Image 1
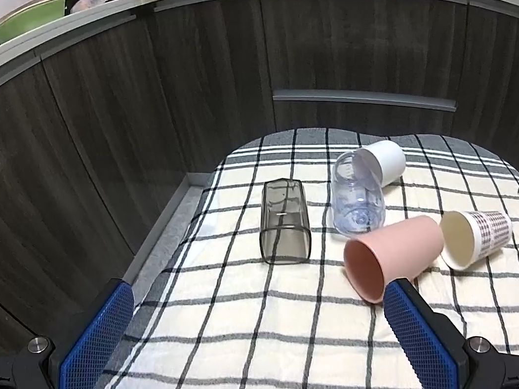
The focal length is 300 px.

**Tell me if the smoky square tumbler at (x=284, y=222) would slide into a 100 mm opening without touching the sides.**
yes

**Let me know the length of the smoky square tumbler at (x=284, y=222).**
105 mm

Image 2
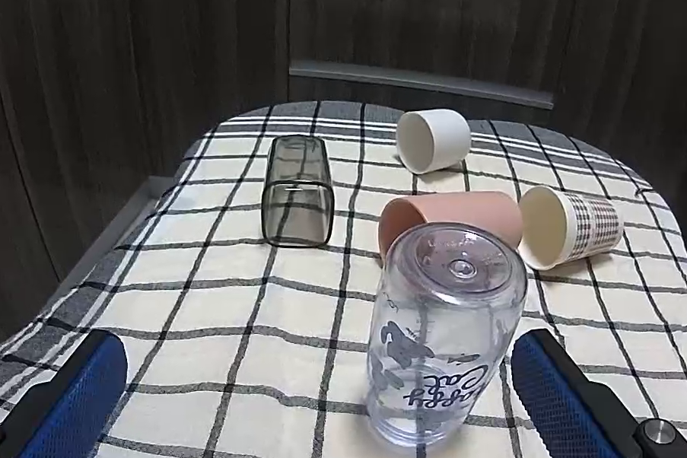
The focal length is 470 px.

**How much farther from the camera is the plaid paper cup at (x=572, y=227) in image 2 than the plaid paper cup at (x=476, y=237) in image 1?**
69 mm

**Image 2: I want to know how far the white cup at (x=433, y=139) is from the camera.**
458 mm

